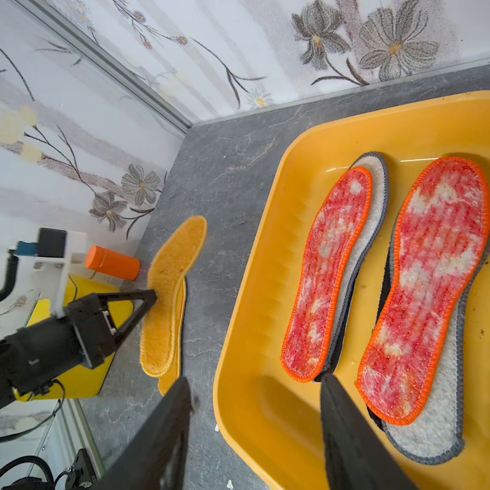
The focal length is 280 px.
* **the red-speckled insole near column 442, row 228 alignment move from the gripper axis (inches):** right by 7.1, down by 0.9
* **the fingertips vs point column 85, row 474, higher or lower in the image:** higher
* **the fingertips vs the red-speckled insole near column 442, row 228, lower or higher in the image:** lower
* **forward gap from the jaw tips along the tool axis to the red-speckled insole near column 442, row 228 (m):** 0.179
